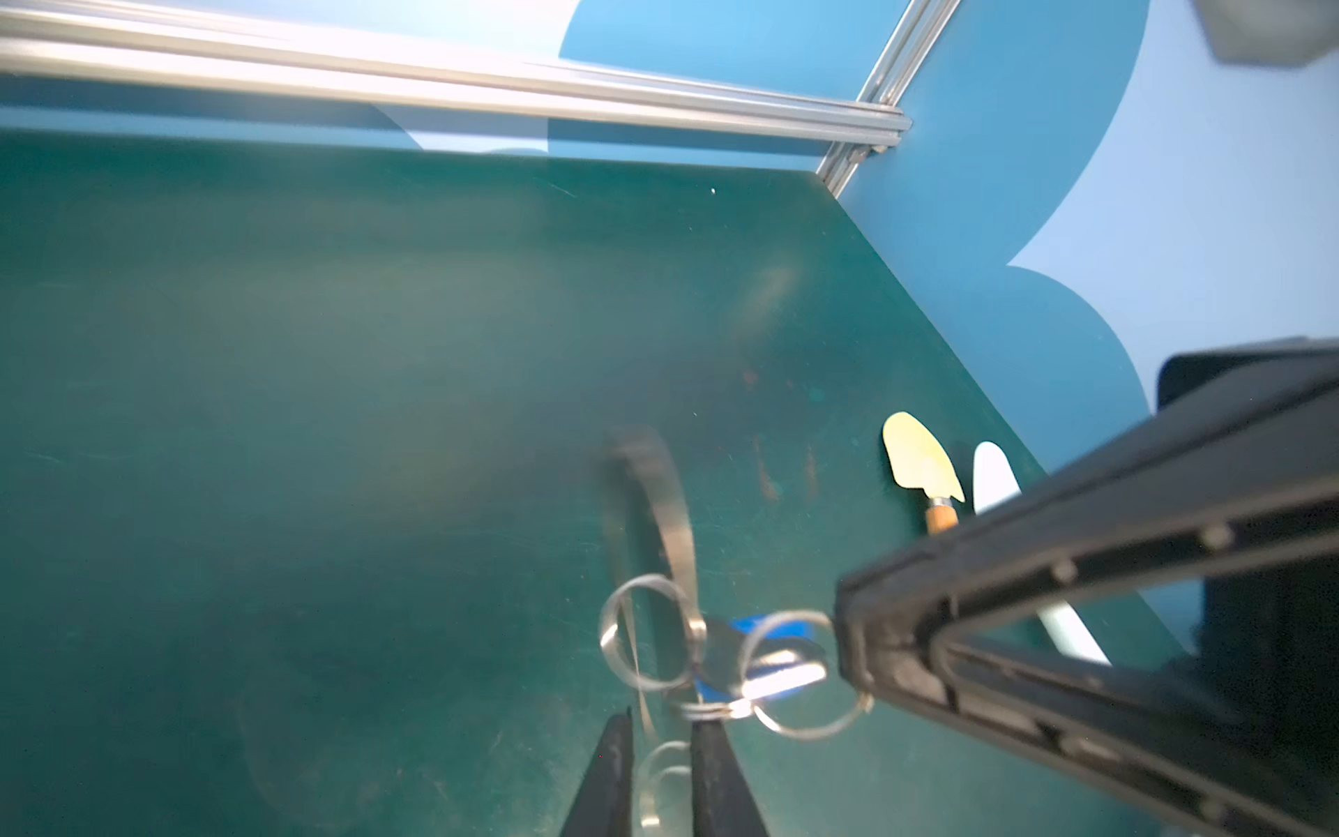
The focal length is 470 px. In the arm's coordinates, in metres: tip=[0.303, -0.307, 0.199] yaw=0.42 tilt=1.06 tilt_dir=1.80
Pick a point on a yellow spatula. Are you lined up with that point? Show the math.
Yellow spatula: pixel (923, 469)
Where the gripper would land if it went straight down: (542, 761)
Offset right in the image ≈ 0.309 m
Offset up in the image ≈ 0.207 m
Image right, in the arm's axes = (cos(yaw), sin(yaw)) = (cos(0.42), sin(0.42)) = (0.913, 0.408)
Image up, in the arm's axes = (-sin(yaw), cos(yaw)) = (-0.408, 0.913)
Move = offset right · image right + offset up · image up = 0.309 · (0.913, 0.408) + 0.207 · (-0.408, 0.913) = (0.198, 0.315) m
Target = tip + move = (0.303, -0.307) + (0.198, 0.315) = (0.501, 0.008) m
Length of the move = √(0.198² + 0.315²) = 0.372 m
Lined up (within 0.02 m)? 0.372 ≥ 0.02, so no
